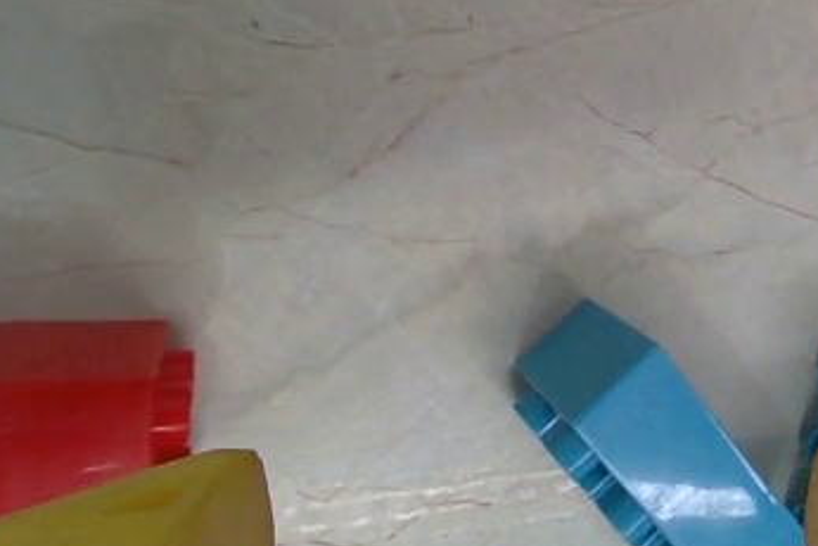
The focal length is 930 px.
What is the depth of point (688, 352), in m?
0.186
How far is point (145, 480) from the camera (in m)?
0.082
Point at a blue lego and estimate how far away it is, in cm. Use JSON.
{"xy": [608, 404], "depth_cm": 14.7}
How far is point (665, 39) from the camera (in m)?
0.179
